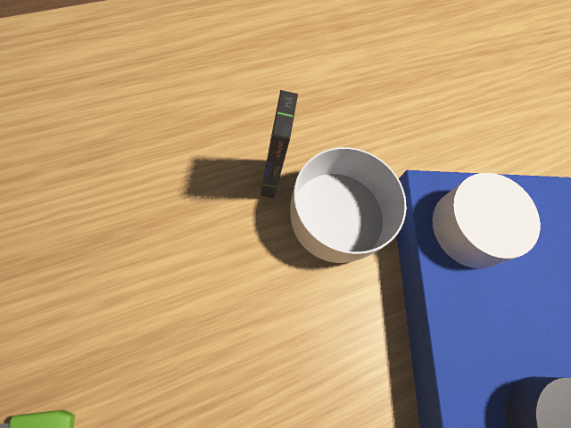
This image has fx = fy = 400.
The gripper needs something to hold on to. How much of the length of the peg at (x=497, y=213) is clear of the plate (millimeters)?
26

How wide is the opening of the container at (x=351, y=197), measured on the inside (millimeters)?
68

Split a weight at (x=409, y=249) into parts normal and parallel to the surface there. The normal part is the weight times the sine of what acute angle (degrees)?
0

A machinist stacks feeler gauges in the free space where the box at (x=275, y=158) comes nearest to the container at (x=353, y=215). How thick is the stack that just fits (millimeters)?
10

